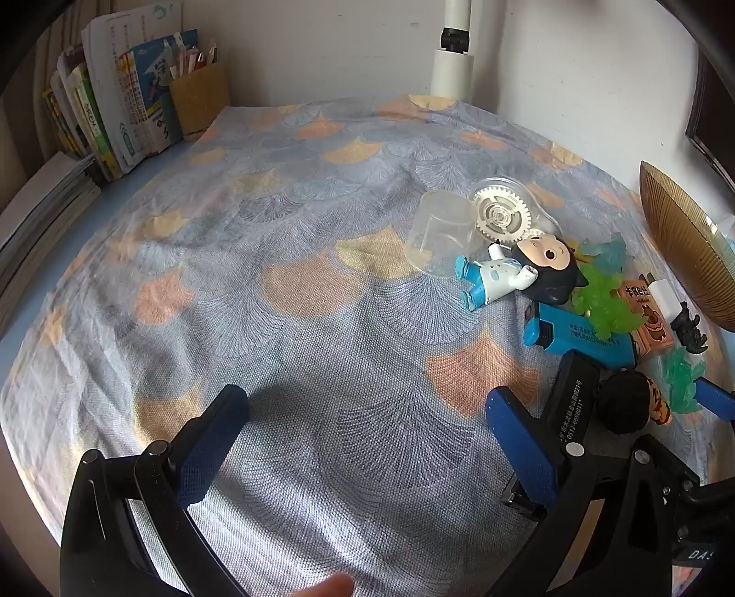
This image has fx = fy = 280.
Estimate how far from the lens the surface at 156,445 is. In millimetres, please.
The camera is 61 mm from the surface at 156,445.
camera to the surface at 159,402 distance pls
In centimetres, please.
Somewhere near 10.4 cm.
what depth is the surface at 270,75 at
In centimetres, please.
Roughly 32.0 cm from the viewpoint.
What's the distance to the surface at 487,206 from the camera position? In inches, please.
About 6.0 in from the camera.
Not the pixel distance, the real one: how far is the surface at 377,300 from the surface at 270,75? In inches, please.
Around 17.2 in.
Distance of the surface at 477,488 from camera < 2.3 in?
no
